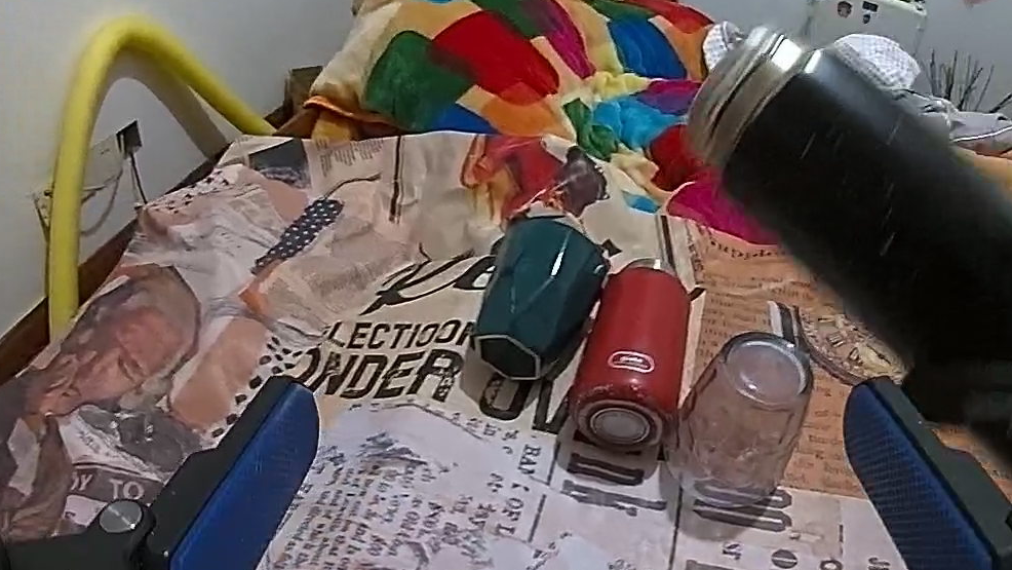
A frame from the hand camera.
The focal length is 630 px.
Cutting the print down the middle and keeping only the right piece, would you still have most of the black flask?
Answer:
yes
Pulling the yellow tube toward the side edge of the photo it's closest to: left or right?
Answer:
left
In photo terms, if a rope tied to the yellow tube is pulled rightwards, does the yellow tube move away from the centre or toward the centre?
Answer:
toward the centre
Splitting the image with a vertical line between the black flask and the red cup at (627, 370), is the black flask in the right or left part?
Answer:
right
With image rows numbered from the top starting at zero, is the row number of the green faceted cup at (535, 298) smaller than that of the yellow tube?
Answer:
no
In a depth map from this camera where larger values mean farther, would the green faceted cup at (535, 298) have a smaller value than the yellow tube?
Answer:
yes
